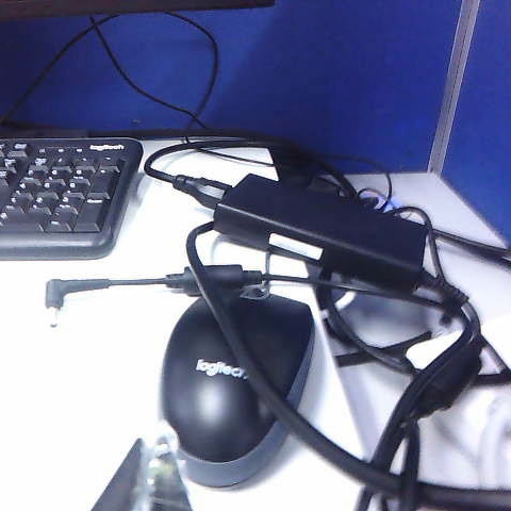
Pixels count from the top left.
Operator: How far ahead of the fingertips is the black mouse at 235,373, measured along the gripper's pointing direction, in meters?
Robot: 0.070 m
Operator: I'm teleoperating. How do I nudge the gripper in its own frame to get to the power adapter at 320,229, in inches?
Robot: Right: 3.3 in / down: 2.5 in / forward: 8.1 in
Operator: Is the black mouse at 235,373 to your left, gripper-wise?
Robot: No
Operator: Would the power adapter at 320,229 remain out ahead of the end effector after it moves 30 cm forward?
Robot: No
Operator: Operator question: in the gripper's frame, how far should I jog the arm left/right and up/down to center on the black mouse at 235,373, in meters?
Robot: Right: 0.023 m / down: 0.051 m
